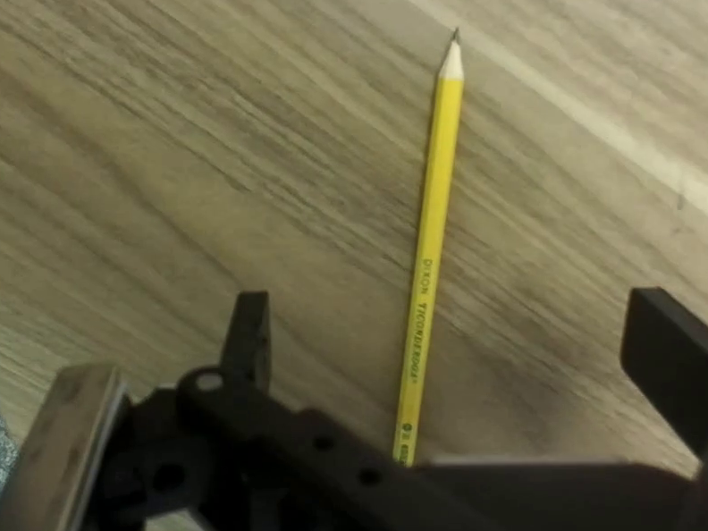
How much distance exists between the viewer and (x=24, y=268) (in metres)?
0.220

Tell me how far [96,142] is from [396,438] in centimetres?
13.9

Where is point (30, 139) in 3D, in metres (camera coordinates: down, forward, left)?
(-0.040, 0.202, 0.101)

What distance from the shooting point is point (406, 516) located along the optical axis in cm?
7.8

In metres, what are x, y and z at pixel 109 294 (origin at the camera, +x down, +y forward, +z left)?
(0.010, 0.221, 0.083)

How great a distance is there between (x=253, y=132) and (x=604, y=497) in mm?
142

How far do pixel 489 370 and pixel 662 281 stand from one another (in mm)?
60

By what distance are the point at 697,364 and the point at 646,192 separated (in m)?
0.074

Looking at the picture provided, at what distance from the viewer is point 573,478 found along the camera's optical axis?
3.72 inches

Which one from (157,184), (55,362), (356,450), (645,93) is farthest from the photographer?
(55,362)

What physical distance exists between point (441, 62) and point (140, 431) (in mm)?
128

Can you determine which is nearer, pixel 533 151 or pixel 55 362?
pixel 533 151

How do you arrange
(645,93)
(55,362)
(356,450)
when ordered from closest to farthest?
(356,450)
(645,93)
(55,362)

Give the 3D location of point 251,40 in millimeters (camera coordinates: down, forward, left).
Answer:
(-64, 186, 29)

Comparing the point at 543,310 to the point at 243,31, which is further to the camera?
the point at 543,310

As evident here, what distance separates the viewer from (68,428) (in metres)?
0.101

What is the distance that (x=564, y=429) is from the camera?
0.742 feet

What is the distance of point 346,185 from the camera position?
0.654ft

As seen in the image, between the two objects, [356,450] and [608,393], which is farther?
[608,393]

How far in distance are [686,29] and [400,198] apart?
0.089 m

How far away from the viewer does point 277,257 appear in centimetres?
21.1

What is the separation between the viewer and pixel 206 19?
184mm

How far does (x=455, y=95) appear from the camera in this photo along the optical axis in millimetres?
183
